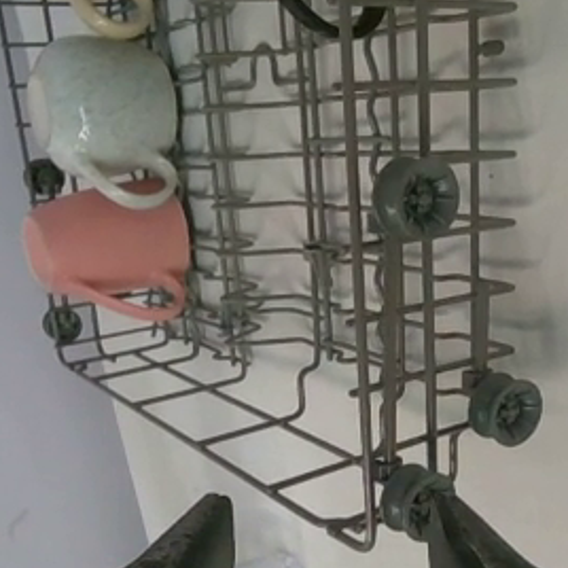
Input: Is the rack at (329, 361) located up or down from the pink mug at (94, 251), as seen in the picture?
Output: down
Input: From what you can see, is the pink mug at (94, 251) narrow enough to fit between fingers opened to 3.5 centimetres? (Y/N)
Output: N
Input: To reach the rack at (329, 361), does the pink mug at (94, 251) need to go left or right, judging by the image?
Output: right
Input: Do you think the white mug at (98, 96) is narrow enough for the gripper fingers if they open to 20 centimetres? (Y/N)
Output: Y
